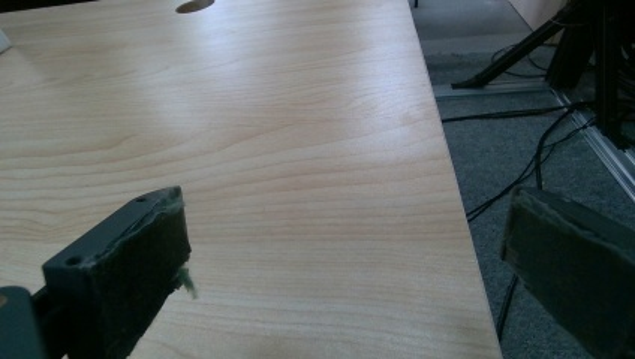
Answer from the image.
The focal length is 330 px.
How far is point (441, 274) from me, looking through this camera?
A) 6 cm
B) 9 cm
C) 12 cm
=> C
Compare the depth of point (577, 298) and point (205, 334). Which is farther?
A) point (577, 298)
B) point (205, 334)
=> B
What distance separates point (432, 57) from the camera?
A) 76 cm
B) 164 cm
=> B
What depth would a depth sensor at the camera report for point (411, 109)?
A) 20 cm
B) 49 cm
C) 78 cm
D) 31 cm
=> A
